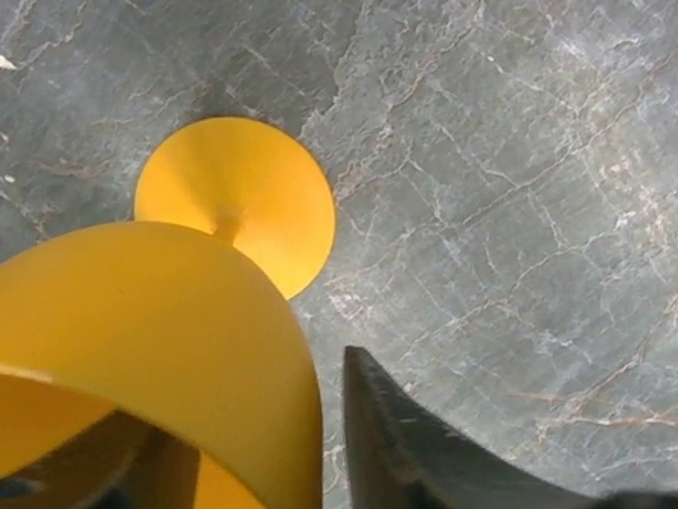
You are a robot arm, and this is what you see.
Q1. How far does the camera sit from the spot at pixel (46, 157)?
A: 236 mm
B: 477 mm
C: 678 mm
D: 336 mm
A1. A: 236 mm

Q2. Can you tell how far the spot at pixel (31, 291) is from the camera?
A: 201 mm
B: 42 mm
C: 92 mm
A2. C: 92 mm

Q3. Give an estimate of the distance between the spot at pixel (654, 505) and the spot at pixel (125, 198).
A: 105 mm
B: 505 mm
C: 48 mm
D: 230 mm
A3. D: 230 mm

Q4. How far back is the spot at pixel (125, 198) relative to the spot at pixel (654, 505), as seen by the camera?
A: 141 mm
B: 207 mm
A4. B: 207 mm

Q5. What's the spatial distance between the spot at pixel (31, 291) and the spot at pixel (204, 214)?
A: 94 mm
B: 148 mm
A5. B: 148 mm

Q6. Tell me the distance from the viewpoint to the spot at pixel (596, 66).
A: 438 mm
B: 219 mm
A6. B: 219 mm

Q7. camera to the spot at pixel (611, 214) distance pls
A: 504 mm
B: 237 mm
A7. B: 237 mm

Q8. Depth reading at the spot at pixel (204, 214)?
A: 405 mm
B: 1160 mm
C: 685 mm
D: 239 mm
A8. D: 239 mm

